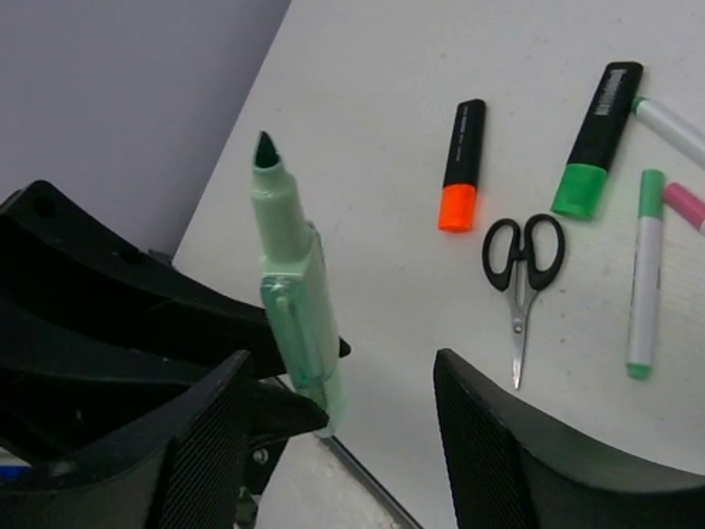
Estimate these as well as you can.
### If I'm looking through this camera, how far away is the spot at pixel (400, 376)? [centimetres] Just the number.
42.5

### From where this photo was taken, how far away is the spot at pixel (670, 431)? [centimetres] Just the number.
29.4

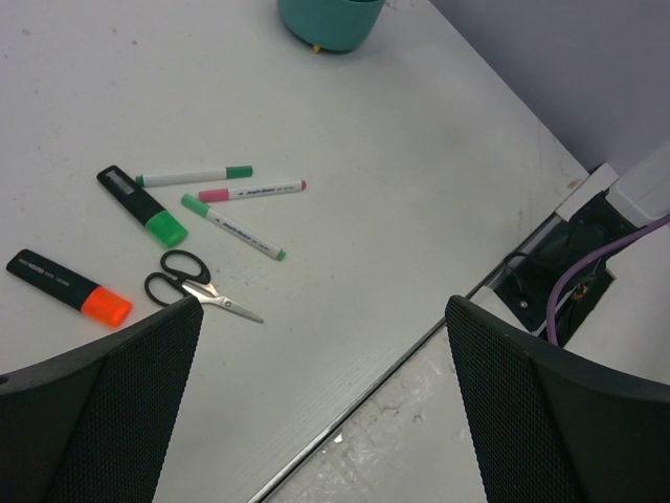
### If I'm looking through this camera, how far away is the spot at pixel (622, 213)? [centimetres] Just the number.
42.1

### From where this photo was taken, how far away is the spot at pixel (241, 125)? [centimetres] Just the number.
49.3

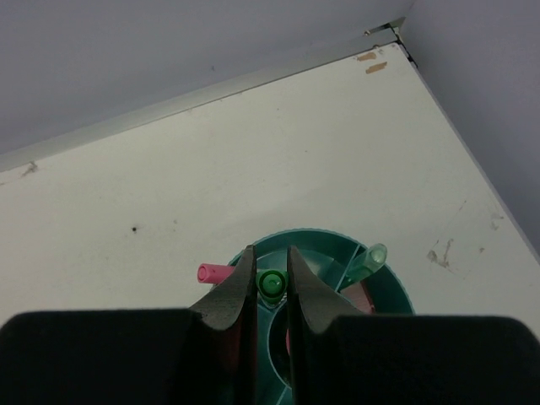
### If I'm looking through this camera, how far away is the spot at pixel (261, 170)? [centimetres] Just the number.
35.3

### From where this photo was taken, how far away is the spot at pixel (115, 300)? [centimetres] Just the number.
30.2

